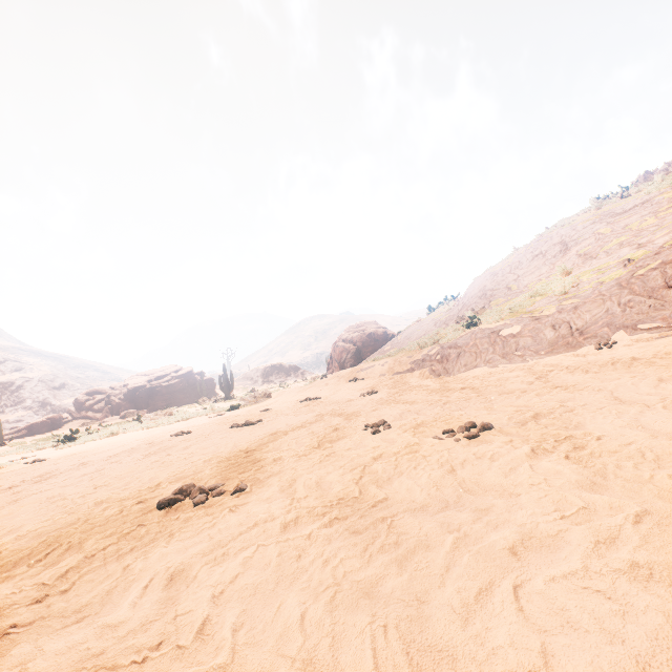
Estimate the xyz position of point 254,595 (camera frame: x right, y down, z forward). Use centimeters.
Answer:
(-39, 124, 161)

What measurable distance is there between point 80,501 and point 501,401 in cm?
577

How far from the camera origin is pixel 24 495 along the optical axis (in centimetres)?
491

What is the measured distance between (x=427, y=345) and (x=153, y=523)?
10146 millimetres

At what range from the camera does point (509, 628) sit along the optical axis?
1.11 m

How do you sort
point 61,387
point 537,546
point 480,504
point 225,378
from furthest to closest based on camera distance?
point 61,387
point 225,378
point 480,504
point 537,546

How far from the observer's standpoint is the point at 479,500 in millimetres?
2082

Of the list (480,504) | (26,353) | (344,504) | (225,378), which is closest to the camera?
(480,504)

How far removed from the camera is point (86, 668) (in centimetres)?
126

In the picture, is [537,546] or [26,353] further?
[26,353]

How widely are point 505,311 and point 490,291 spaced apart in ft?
10.4

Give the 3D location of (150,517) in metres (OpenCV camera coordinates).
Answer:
(-1.64, 1.60, 2.96)

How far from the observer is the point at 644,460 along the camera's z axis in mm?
2207

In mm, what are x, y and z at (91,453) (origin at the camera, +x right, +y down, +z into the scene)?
(-6357, 3049, 8750)

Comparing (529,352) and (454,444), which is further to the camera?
(529,352)

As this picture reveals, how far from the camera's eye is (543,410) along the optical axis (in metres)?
4.13

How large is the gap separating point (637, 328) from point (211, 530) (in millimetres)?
8374

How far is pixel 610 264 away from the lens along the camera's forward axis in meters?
9.19

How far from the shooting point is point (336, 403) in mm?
8586

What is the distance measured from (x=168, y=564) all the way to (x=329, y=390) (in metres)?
9.76

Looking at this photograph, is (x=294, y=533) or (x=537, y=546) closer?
(x=537, y=546)

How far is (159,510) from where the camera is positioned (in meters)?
3.04

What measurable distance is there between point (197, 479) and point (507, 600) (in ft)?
11.7
